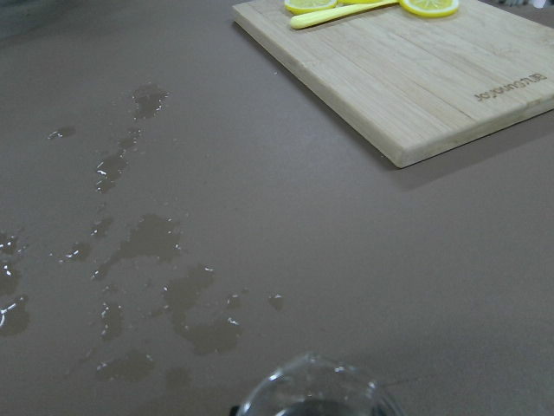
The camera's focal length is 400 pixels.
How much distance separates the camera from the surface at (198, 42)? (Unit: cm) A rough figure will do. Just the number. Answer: 45
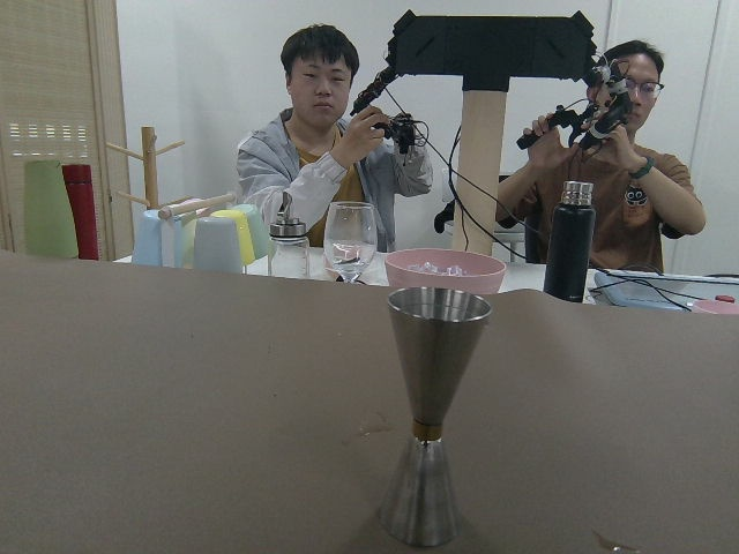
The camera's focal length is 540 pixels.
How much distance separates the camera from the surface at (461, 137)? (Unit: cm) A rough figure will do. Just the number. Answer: 122
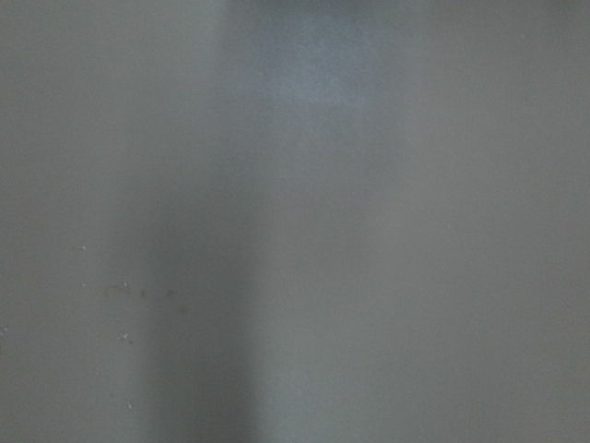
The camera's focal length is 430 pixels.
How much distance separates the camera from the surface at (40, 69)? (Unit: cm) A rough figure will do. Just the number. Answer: 40
